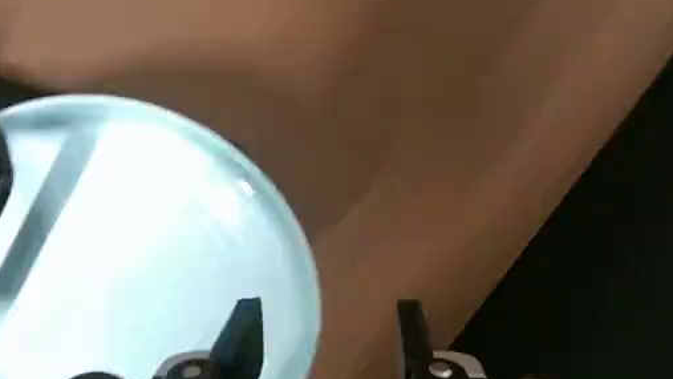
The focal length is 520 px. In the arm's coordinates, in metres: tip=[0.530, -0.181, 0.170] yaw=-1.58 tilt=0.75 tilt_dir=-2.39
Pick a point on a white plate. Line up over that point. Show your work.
White plate: pixel (138, 226)
Going straight down, the gripper lands at: (237, 184)
Gap right in the picture ≈ -0.039 m
Gap up in the picture ≈ -0.018 m
Picture right, in the arm's axes = (cos(yaw), sin(yaw)) = (cos(-1.58), sin(-1.58)) = (-0.009, -1.000)
Picture up, in the arm's axes = (-sin(yaw), cos(yaw)) = (1.000, -0.009)
Move = gap right × picture right + gap up × picture up = -0.039 × (-0.009, -1.000) + (-0.018) × (1.000, -0.009) = (-0.018, 0.039) m
Target = tip + move = (0.530, -0.181) + (-0.018, 0.039) = (0.512, -0.142) m
Length of the move = √((-0.018)² + 0.039²) = 0.043 m
Lined up before the move (within 0.02 m)? 0.043 ≥ 0.02, so no
